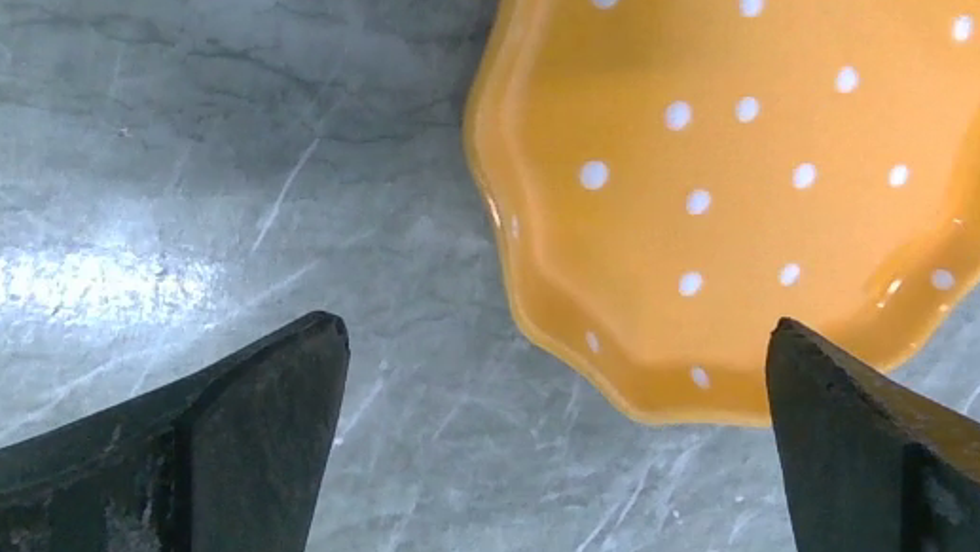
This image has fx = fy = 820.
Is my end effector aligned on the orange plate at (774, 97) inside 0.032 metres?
nope
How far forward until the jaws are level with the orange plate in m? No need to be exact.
0.09 metres
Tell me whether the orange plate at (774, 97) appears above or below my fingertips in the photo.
above
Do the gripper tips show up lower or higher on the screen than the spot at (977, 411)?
higher
